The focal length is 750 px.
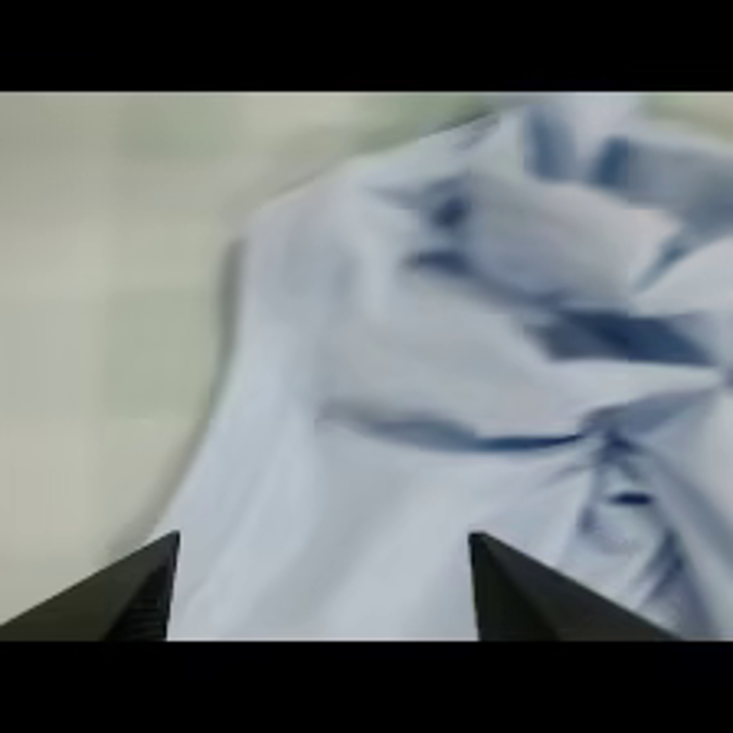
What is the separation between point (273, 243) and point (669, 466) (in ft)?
0.599

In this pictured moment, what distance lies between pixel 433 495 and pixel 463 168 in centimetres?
12.5

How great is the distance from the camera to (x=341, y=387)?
280 mm

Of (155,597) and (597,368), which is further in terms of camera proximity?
(597,368)

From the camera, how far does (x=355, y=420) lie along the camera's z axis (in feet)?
0.922

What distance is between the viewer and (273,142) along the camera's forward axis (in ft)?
0.886

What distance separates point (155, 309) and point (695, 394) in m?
0.217

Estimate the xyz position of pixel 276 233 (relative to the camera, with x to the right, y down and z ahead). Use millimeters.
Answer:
(-15, -63, 274)

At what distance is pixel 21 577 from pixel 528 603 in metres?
0.183

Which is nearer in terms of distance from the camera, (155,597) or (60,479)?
(155,597)

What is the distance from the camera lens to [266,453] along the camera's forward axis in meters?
0.276

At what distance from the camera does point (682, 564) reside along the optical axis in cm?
30.9

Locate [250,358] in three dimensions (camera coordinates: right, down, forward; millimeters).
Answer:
(-25, -18, 276)

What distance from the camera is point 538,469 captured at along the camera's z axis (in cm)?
29.6

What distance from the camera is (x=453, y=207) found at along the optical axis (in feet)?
0.938

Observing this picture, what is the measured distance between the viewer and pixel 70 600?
0.485 ft

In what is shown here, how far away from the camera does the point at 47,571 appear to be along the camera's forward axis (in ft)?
0.867

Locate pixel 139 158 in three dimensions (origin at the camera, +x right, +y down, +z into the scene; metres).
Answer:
(-0.063, -0.088, 0.265)

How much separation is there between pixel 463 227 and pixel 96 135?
13.7 centimetres

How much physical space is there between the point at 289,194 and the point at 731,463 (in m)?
0.210
